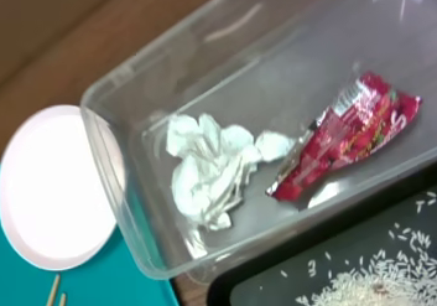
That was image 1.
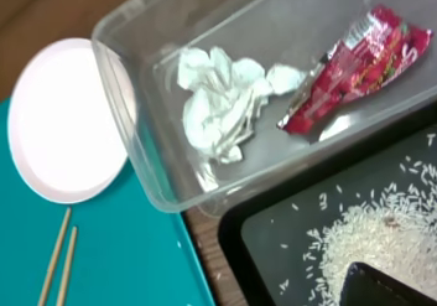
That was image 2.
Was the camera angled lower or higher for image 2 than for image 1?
Lower.

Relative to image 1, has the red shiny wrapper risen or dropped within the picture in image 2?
Risen.

